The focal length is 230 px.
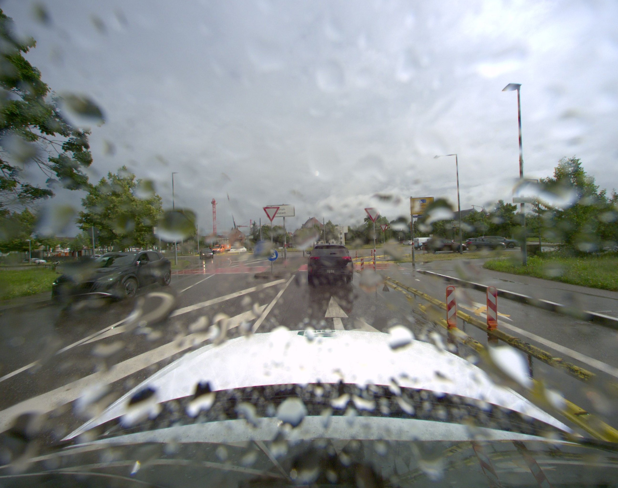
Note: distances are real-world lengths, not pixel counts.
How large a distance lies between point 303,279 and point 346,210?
4.60 m

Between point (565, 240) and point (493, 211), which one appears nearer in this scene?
point (565, 240)

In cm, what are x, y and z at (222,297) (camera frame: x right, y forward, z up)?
(-274, 695, -164)

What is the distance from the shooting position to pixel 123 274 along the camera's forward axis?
25.6ft

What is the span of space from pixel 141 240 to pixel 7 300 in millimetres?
20006

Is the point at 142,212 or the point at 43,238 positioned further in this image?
the point at 43,238

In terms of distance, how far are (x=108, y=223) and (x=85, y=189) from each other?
554 inches

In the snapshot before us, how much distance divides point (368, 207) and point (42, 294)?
1438 cm

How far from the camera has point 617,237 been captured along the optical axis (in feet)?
41.3

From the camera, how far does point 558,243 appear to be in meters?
13.1

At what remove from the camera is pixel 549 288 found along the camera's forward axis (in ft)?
21.0

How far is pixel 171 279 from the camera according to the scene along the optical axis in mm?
10676

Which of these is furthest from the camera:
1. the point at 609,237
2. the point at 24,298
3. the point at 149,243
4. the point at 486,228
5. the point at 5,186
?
the point at 486,228

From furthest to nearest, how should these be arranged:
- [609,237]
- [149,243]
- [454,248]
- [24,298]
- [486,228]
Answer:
[486,228] → [149,243] → [454,248] → [609,237] → [24,298]

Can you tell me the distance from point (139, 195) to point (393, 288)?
3822 cm

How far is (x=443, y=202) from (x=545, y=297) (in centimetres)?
1019

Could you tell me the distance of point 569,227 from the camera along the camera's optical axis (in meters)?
12.8

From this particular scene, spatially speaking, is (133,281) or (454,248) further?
(454,248)

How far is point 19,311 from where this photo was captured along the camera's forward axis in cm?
695

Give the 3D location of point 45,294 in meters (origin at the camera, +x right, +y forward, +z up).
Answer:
(-10.78, 9.32, -2.05)

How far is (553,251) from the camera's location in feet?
37.1

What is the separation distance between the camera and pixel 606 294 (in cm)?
550

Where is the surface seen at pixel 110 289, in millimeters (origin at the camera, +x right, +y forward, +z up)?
(-6520, 7420, -1473)
